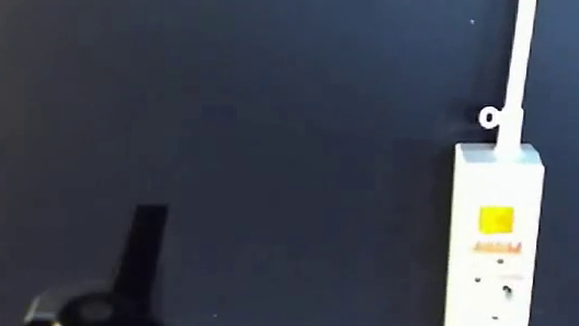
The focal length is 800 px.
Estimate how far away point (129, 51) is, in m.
0.545
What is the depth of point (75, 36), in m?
0.548
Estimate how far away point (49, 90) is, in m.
0.565
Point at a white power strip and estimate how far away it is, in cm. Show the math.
Position in the image: (495, 215)
Edges: (448, 277), (531, 283)
Size in the image = √((531 - 448)² + (283 - 277)²) = 83 px
Physical size ≈ 5.3 cm
Distance = focal length × physical size / size in the image = 800 × 5.3 / 83 = 51.1 cm
